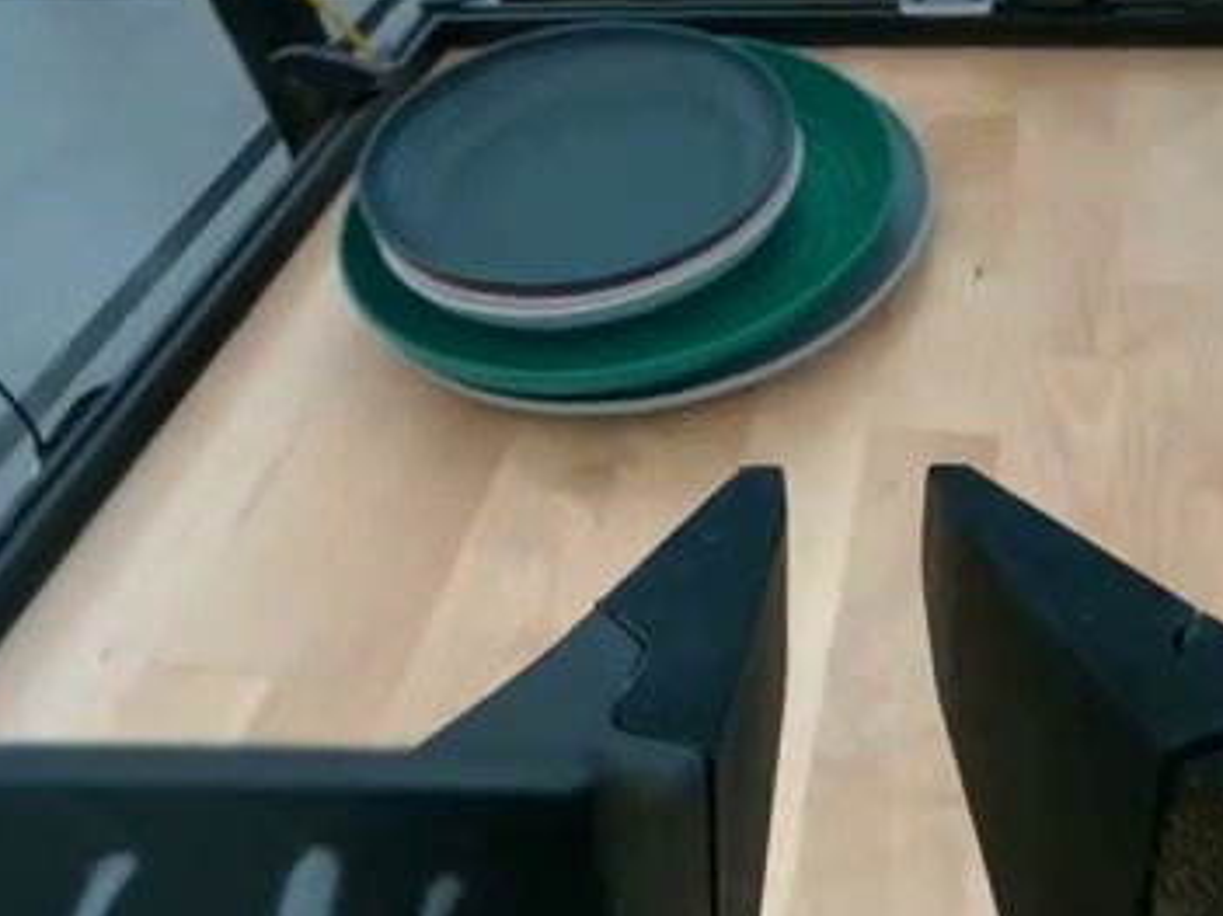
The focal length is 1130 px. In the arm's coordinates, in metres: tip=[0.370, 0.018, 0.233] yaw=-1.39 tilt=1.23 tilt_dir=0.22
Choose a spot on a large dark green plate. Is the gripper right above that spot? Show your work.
Large dark green plate: at (824, 273)
Where the gripper would land: below the image
Error right in the image ≈ -0.001 m
Error up in the image ≈ 0.308 m
Image right, in the arm's axes = (cos(yaw), sin(yaw)) = (cos(-1.39), sin(-1.39)) = (0.180, -0.984)
Image up, in the arm's axes = (-sin(yaw), cos(yaw)) = (0.984, 0.180)
Move = error right × image right + error up × image up = -0.001 × (0.180, -0.984) + 0.308 × (0.984, 0.180) = (0.303, 0.056) m
New position = tip + move = (0.370, 0.018) + (0.303, 0.056) = (0.673, 0.074) m
Distance to move = √(0.303² + 0.056²) = 0.308 m
Lined up (within 0.02 m)? 0.308 ≥ 0.02, so no
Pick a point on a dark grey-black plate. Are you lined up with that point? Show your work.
Dark grey-black plate: at (580, 161)
Where the gripper would land: below the image
Error right in the image ≈ -0.109 m
Error up in the image ≈ 0.384 m
Image right, in the arm's axes = (cos(yaw), sin(yaw)) = (cos(-1.39), sin(-1.39)) = (0.180, -0.984)
Image up, in the arm's axes = (-sin(yaw), cos(yaw)) = (0.984, 0.180)
Move = error right × image right + error up × image up = -0.109 × (0.180, -0.984) + 0.384 × (0.984, 0.180) = (0.358, 0.176) m
New position = tip + move = (0.370, 0.018) + (0.358, 0.176) = (0.728, 0.194) m
Distance to move = √(0.358² + 0.176²) = 0.399 m
Lined up (within 0.02 m)? 0.399 ≥ 0.02, so no
